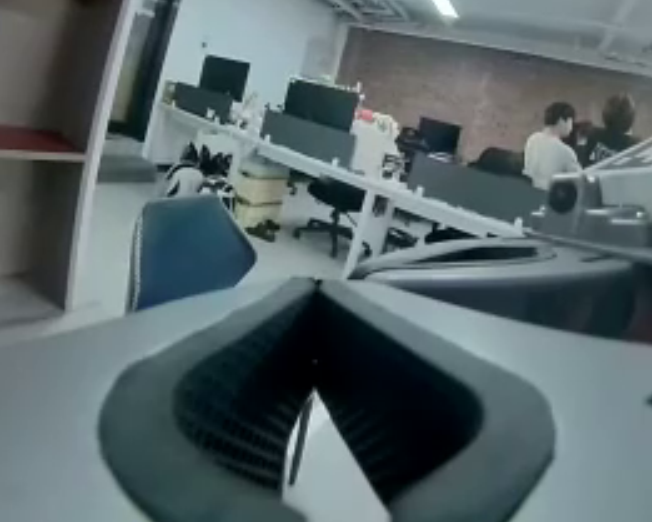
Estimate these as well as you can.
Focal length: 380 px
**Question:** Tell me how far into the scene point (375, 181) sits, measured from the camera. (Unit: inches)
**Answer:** around 95.5in

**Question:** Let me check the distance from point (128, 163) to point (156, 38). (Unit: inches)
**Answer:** around 48.3in

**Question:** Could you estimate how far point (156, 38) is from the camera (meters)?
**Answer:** around 2.893m

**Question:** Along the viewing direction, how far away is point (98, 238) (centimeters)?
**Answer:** around 223.3cm

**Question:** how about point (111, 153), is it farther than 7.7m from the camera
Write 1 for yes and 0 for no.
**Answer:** 0

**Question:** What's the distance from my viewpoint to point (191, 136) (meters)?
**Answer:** around 3.605m

